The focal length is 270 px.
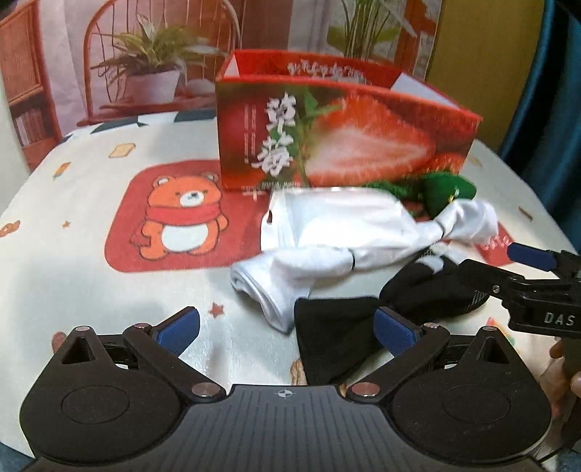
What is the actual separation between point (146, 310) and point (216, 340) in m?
0.06

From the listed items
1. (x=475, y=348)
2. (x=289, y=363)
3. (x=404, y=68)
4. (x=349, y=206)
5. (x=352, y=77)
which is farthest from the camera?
(x=404, y=68)

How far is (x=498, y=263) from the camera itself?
24.4 centimetres

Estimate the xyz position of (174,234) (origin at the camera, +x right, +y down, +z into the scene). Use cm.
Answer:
(-10.7, -0.8, 24.0)

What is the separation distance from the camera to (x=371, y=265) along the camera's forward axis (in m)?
0.23

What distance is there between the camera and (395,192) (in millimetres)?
298

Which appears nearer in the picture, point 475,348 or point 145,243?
point 475,348

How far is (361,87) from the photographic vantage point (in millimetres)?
210

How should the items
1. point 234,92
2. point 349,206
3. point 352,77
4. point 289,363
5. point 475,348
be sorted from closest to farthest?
1. point 475,348
2. point 289,363
3. point 234,92
4. point 349,206
5. point 352,77

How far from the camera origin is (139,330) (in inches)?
3.39

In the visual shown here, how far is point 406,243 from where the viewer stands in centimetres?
23.2

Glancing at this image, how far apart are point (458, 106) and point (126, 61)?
0.68 m

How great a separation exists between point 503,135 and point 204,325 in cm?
85.0

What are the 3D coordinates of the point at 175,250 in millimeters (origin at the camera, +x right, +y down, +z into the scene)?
(-100, 7, 227)

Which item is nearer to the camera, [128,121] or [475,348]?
[475,348]

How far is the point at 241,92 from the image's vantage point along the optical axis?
208 mm

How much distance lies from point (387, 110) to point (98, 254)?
0.31 meters

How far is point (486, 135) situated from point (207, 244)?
31.26 inches

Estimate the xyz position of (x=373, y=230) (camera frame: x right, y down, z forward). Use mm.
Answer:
(78, -11, 238)

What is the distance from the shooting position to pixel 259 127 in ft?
0.77

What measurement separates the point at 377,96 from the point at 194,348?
0.860 ft

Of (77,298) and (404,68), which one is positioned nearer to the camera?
(77,298)

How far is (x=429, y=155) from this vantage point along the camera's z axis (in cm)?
27.0
